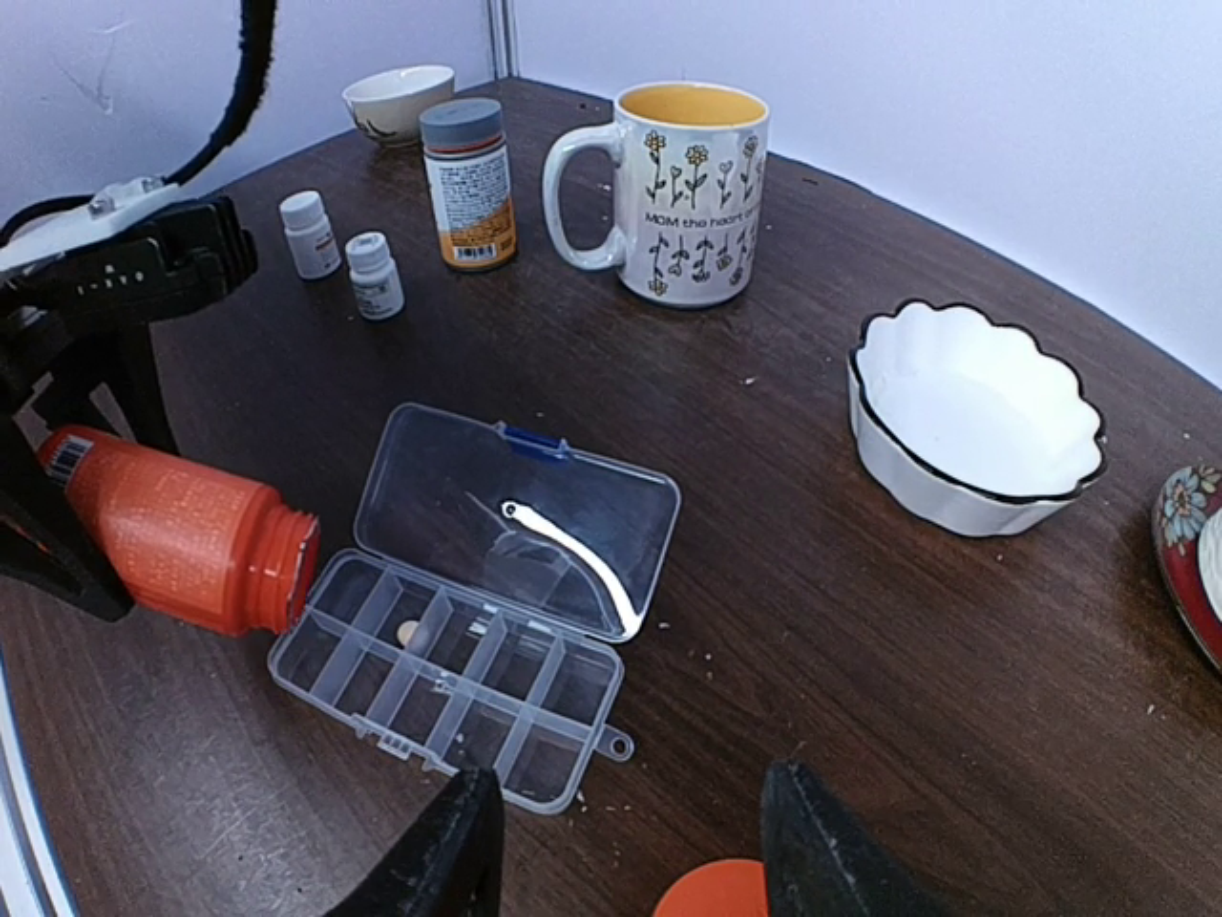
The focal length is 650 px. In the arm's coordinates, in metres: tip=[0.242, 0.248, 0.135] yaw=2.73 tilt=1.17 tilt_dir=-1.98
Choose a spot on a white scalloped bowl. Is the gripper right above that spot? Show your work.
White scalloped bowl: at (978, 428)
Where the gripper would land: (636, 880)
Offset right in the image ~ 0.188 m
Offset up in the image ~ 0.200 m
Image right, in the arm's axes = (cos(yaw), sin(yaw)) = (cos(2.73), sin(2.73)) = (-0.916, 0.400)
Image up, in the arm's axes = (-sin(yaw), cos(yaw)) = (-0.400, -0.916)
Move = offset right * image right + offset up * image up = 0.188 * (-0.916, 0.400) + 0.200 * (-0.400, -0.916) = (-0.252, -0.108) m
Target = tip + move = (0.242, 0.248) + (-0.252, -0.108) = (-0.010, 0.140) m
Distance to move = sqrt((-0.252)**2 + (-0.108)**2) = 0.274 m
Lined up (within 0.02 m)? 0.274 >= 0.02, so no
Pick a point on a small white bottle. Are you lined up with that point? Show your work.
Small white bottle: at (308, 228)
Where the gripper would land: (636, 880)
Offset right in the image ~ -0.218 m
Offset up in the image ~ 0.362 m
Image right, in the arm's axes = (cos(yaw), sin(yaw)) = (cos(2.73), sin(2.73)) = (-0.916, 0.400)
Image up, in the arm's axes = (-sin(yaw), cos(yaw)) = (-0.400, -0.916)
Move = offset right * image right + offset up * image up = -0.218 * (-0.916, 0.400) + 0.362 * (-0.400, -0.916) = (0.055, -0.419) m
Target = tip + move = (0.242, 0.248) + (0.055, -0.419) = (0.297, -0.171) m
Distance to move = sqrt(0.055**2 + (-0.419)**2) = 0.423 m
Lined up (within 0.02 m)? 0.423 >= 0.02, so no
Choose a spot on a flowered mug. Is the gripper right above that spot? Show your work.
Flowered mug: at (684, 144)
Where the gripper would land: (636, 880)
Offset right in the image ~ 0.032 m
Offset up in the image ~ 0.297 m
Image right, in the arm's axes = (cos(yaw), sin(yaw)) = (cos(2.73), sin(2.73)) = (-0.916, 0.400)
Image up, in the arm's axes = (-sin(yaw), cos(yaw)) = (-0.400, -0.916)
Move = offset right * image right + offset up * image up = 0.032 * (-0.916, 0.400) + 0.297 * (-0.400, -0.916) = (-0.148, -0.259) m
Target = tip + move = (0.242, 0.248) + (-0.148, -0.259) = (0.094, -0.011) m
Distance to move = sqrt((-0.148)**2 + (-0.259)**2) = 0.298 m
Lined up (within 0.02 m)? 0.298 >= 0.02, so no
